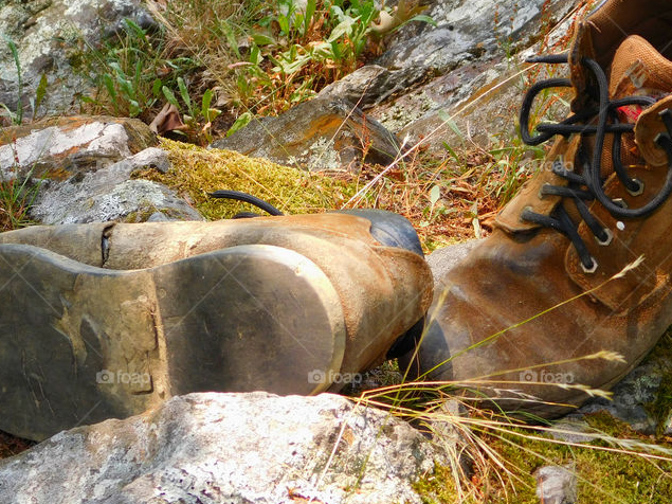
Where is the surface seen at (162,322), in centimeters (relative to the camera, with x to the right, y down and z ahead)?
(-34, 14, 165)

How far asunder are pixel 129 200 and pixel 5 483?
38.5 inches

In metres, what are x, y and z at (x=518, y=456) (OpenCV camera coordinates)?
(0.36, 0.41, 1.69)

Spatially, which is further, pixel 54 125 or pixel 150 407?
pixel 54 125

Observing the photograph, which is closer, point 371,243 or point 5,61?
point 371,243

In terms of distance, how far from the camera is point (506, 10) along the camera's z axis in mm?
3441

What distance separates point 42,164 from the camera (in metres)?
2.66

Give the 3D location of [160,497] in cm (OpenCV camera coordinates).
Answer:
(-30, 41, 142)

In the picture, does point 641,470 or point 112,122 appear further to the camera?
point 112,122

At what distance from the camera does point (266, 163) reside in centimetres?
283

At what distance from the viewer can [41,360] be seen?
68.9 inches

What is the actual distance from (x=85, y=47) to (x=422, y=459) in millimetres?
3070

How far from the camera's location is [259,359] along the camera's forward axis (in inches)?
62.4

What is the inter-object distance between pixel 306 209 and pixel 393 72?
1093mm

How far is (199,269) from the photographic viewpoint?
1.58 metres

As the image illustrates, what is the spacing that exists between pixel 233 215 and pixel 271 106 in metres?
1.23

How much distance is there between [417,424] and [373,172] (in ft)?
4.32

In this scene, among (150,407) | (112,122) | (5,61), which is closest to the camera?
(150,407)

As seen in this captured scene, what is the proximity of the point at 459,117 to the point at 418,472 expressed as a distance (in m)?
1.83

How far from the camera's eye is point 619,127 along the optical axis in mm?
1860

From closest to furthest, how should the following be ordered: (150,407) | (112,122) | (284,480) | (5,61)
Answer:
(284,480) → (150,407) → (112,122) → (5,61)

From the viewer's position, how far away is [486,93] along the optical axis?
3105 millimetres

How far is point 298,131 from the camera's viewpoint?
3157mm
